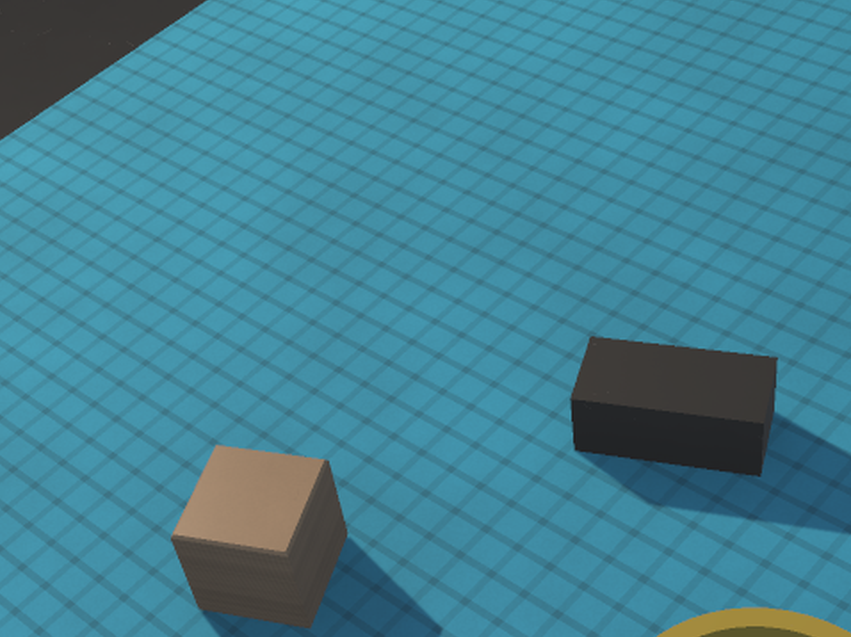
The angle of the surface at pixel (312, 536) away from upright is 0°.
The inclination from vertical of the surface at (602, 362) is 90°.
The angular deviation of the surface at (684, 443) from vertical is 0°.
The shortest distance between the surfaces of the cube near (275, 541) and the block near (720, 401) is 2.4 inches.
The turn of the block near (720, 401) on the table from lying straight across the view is 17°.
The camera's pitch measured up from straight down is 48°.
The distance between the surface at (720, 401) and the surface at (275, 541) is 4.4 inches.
